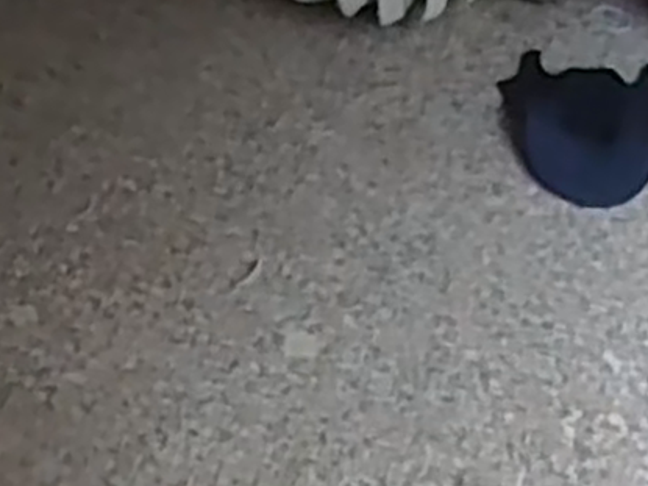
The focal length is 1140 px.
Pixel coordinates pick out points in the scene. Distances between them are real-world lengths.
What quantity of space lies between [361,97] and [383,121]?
0.150 feet

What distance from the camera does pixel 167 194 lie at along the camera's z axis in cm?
119.2

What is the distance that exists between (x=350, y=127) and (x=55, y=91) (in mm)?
338

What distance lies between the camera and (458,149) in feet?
4.167

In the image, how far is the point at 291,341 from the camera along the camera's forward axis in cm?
106.0

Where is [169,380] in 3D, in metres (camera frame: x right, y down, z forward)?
(-0.135, 0.120, 1.020)

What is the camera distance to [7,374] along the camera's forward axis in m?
1.018

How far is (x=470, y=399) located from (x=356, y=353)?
11.1 cm

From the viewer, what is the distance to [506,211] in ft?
3.936

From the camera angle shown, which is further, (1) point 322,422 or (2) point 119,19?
(2) point 119,19

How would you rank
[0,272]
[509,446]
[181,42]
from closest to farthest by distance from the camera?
[509,446]
[0,272]
[181,42]

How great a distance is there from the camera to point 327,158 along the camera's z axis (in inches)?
48.94

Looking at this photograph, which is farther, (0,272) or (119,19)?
(119,19)

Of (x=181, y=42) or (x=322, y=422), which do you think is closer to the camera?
(x=322, y=422)

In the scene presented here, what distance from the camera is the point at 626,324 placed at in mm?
1099

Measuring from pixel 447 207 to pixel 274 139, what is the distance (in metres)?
0.207

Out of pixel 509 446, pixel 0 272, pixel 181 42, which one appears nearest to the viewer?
pixel 509 446

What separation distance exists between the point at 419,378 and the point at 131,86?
0.506 meters

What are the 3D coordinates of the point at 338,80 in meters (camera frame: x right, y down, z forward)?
(0.017, -0.192, 1.341)

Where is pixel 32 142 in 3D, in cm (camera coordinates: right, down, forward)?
(-31.4, -10.9, 123.6)

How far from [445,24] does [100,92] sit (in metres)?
0.437

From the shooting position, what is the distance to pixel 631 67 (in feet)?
4.552

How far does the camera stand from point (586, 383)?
1.045m
